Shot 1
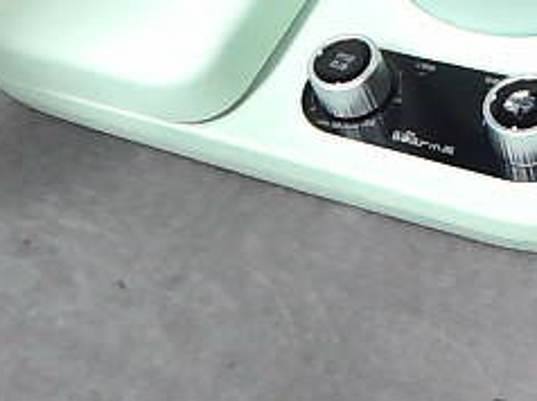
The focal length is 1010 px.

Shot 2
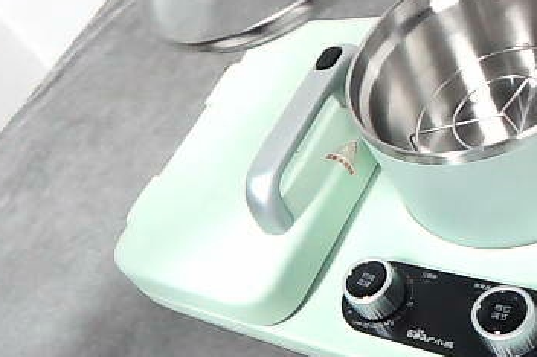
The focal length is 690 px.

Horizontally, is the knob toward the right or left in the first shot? right
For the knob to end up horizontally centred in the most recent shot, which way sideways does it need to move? left
